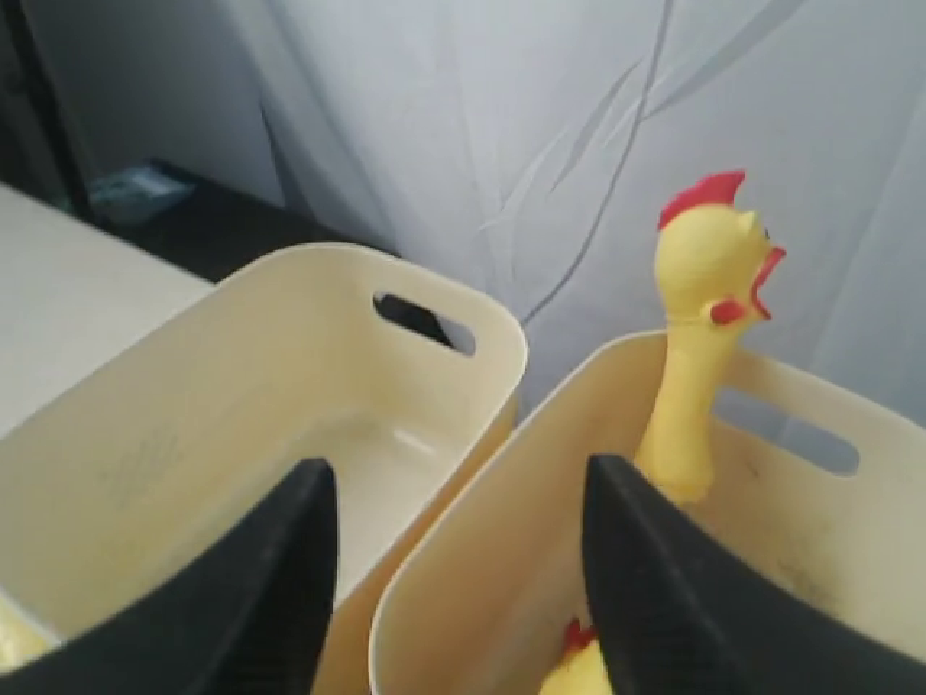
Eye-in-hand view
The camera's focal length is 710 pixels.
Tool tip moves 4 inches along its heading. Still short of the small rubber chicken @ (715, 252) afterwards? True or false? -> True.
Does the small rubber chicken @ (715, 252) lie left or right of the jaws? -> Right.
